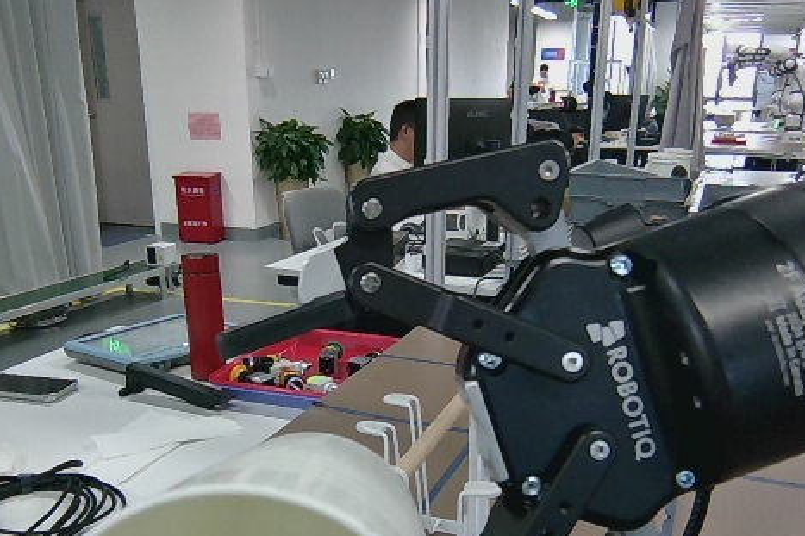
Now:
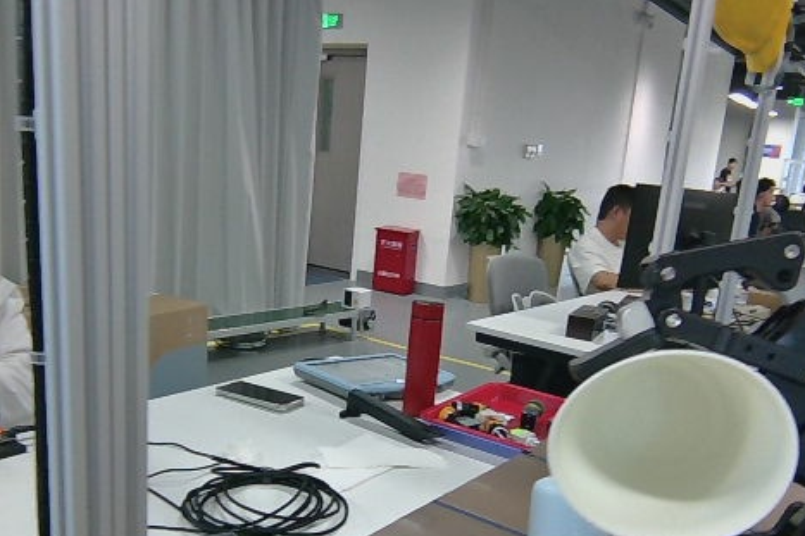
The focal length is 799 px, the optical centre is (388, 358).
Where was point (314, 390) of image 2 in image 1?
[90, 369]
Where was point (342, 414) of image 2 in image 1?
[122, 392]
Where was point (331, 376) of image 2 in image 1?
[108, 351]
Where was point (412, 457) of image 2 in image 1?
[202, 428]
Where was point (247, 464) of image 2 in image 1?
[1, 474]
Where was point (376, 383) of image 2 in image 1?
[160, 351]
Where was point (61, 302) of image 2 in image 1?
out of view
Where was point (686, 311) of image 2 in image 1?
moved
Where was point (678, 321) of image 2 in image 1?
moved
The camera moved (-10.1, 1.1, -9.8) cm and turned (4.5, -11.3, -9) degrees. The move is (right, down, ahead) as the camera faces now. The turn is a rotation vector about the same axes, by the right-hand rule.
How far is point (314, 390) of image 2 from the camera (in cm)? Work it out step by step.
Same point in image 1: (90, 369)
Lens distortion: small
With the camera's turn undone = (90, 369) rotated by (-4.5, 11.3, 9) degrees = (255, 397)
Parallax in x = 255 - 314 = -59 px
Pixels from centre = 255 - 388 = -133 px
Depth = (focal length × move right - pixels from centre × move ahead) / parallax = (799 × (-10.1) - (-133) × (-9.8)) / (-59) = (-8069.9 - 1303.4) / (-59) = -9373.3 / (-59) = 158.9 cm
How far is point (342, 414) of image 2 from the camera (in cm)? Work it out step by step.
Same point in image 1: (122, 392)
Lens distortion: small
With the camera's turn undone = (122, 392) rotated by (-4.5, 11.3, 9) degrees = (280, 424)
Parallax in x = 280 - 342 = -62 px
Pixels from centre = 280 - 388 = -108 px
Depth = (focal length × move right - pixels from centre × move ahead) / parallax = (799 × (-10.1) - (-108) × (-9.8)) / (-62) = (-8069.9 - 1058.4) / (-62) = -9128.3 / (-62) = 147.2 cm
